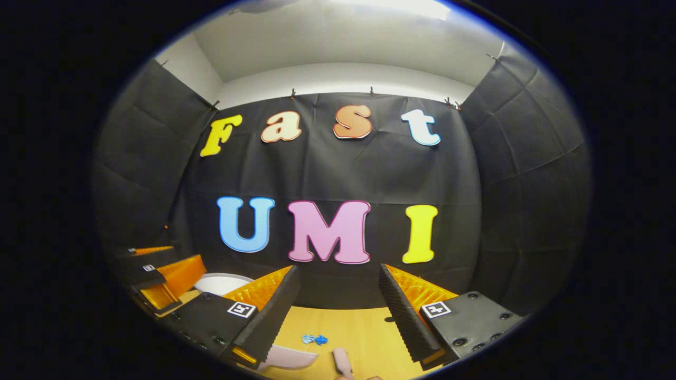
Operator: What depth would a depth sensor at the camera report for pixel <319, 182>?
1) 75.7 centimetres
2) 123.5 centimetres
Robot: 1)
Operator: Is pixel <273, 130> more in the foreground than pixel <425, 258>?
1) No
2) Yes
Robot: 1)
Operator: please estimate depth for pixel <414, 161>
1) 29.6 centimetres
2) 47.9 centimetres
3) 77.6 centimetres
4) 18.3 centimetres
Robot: 3)
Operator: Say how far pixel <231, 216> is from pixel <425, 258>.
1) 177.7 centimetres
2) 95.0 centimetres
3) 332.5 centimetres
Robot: 2)
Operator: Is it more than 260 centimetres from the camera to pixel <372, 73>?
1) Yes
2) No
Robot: 2)
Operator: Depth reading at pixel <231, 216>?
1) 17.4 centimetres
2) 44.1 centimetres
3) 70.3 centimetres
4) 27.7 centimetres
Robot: 3)
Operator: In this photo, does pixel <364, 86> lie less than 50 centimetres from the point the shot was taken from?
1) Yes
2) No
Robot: 2)
